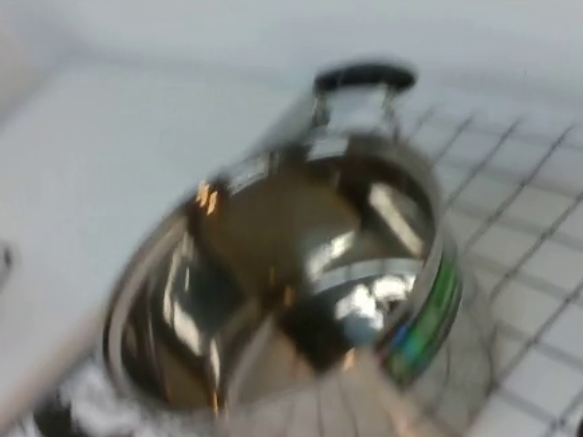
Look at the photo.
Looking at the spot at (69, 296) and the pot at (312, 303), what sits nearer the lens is the pot at (312, 303).
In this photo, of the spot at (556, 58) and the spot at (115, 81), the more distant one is the spot at (115, 81).
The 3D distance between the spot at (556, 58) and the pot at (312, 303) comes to 254 mm.
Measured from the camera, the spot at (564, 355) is 488 mm away.
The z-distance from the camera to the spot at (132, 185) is 961 mm.
